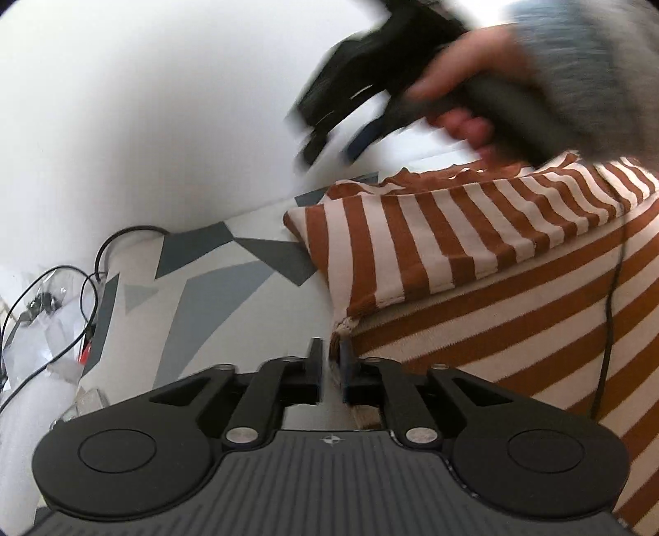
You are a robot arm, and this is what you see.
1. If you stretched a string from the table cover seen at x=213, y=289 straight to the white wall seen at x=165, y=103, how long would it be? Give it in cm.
Looks like 22.6 centimetres.
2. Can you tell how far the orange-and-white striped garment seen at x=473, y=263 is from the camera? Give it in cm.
Around 18.7 centimetres.
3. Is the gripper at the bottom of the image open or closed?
The gripper appears to be nearly closed, with only a narrow gap between its jaws.
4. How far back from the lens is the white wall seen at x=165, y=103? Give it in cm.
Its depth is about 27.6 centimetres.
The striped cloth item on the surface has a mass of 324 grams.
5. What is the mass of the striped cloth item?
324 grams
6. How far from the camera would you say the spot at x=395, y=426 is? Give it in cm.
About 6.4 centimetres.
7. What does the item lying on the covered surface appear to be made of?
Knitted or woven fabric
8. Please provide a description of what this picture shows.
A black gripper is positioned before a brown-and-white striped cloth item lying on a surface with a geometric-patterned cover, while a hand holds a dark handheld device above it and black cables lie to the left against a white wall.
